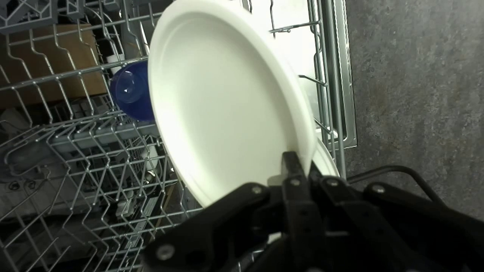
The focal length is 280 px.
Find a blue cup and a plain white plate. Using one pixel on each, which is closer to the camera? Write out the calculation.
Blue cup: pixel (128, 87), depth: about 35.0 cm
Plain white plate: pixel (231, 104), depth: about 20.6 cm
Depths: 20.6 < 35.0
Closer to the camera: plain white plate
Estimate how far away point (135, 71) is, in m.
0.35
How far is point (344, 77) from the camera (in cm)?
77.5
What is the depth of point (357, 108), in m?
1.10
